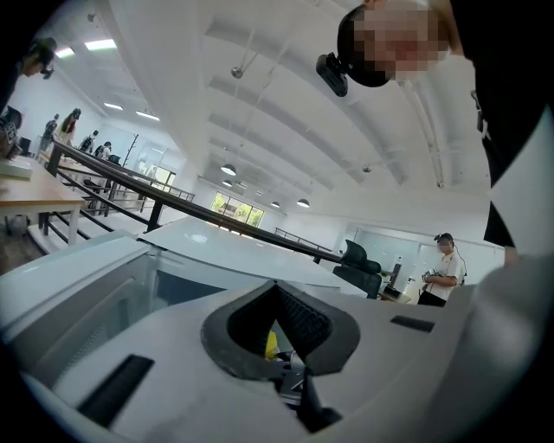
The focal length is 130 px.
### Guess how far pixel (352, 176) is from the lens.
Around 3835 mm.

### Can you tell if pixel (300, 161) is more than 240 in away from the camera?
No.

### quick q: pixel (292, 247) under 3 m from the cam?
Yes.

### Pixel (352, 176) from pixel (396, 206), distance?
Around 1649 mm.

